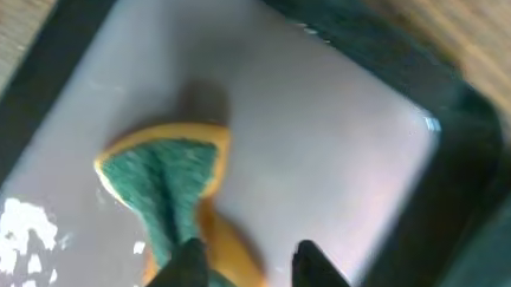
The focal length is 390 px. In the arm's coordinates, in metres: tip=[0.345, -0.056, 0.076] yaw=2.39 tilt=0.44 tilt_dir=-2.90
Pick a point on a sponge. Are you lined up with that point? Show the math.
Sponge: at (169, 176)
Where the gripper would land: (206, 187)
Gap right in the picture ≈ -0.015 m
Gap up in the picture ≈ 0.005 m
Picture right, in the arm's axes = (cos(yaw), sin(yaw)) = (cos(2.39), sin(2.39)) = (-0.731, 0.683)
Picture up, in the arm's axes = (-sin(yaw), cos(yaw)) = (-0.683, -0.731)
Move = gap right * picture right + gap up * picture up = -0.015 * (-0.731, 0.683) + 0.005 * (-0.683, -0.731) = (0.008, -0.014) m
Target = tip + move = (0.345, -0.056) + (0.008, -0.014) = (0.353, -0.070) m
Length of the move = sqrt(0.008^2 + (-0.014)^2) = 0.016 m
Lined up (within 0.02 m)? 0.016 < 0.02, so yes
